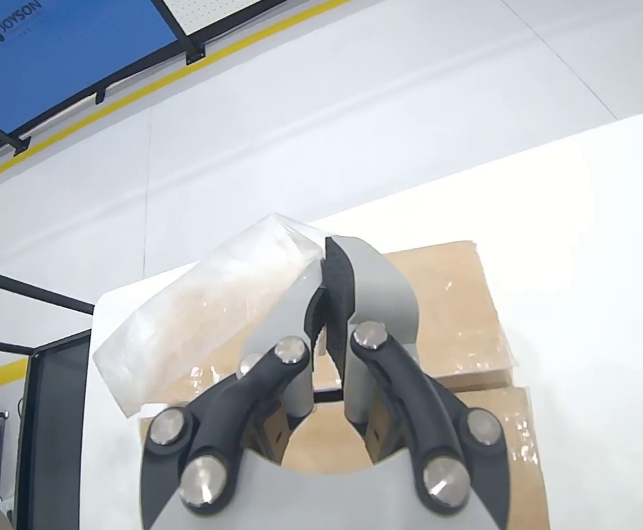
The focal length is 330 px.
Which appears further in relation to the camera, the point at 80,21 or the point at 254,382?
the point at 80,21

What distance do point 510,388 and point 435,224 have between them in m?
0.28

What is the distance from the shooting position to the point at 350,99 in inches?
57.79

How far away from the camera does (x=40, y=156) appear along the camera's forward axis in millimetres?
2114

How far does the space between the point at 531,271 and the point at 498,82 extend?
1.24 m

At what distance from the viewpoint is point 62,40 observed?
180.6cm

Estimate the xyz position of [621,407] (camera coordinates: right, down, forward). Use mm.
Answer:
(321, 157, 326)

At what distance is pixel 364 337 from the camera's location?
0.08 metres

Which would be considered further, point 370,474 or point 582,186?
point 582,186

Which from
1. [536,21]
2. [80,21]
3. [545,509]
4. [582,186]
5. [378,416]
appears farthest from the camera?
[80,21]

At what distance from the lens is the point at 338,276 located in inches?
3.91

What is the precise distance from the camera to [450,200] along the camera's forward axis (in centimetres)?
47.1

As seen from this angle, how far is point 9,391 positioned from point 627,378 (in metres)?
2.11

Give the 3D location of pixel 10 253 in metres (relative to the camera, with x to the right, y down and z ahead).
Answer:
(-1.732, -0.053, 1.818)

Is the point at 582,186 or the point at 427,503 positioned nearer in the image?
the point at 427,503

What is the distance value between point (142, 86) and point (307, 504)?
2.59 m

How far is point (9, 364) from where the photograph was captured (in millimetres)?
1538

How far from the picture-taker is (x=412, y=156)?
4.097ft

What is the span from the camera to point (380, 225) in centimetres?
49.2

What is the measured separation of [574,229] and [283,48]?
1.88 meters

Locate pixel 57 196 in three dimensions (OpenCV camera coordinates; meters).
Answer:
(-1.513, -0.372, 1.870)

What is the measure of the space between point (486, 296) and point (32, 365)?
3.890 ft

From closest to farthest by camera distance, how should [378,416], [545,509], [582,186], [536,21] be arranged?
[378,416]
[545,509]
[582,186]
[536,21]
